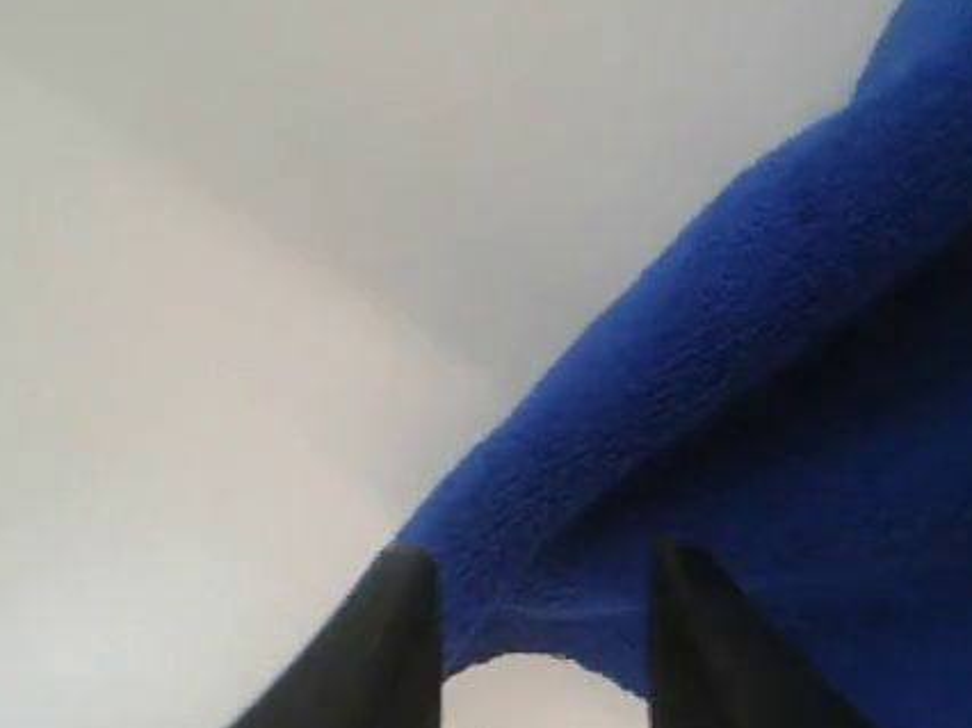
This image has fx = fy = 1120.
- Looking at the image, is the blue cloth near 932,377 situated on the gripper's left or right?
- Hmm, right.
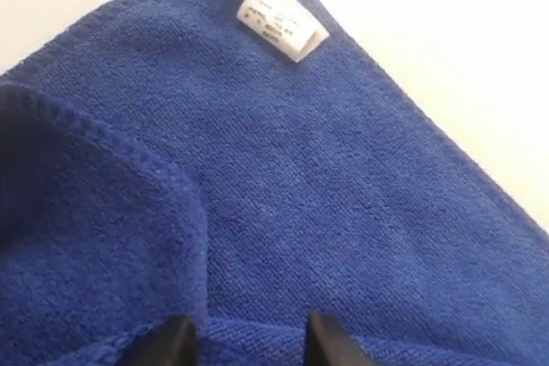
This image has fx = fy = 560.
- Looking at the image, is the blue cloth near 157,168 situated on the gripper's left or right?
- Hmm, left.
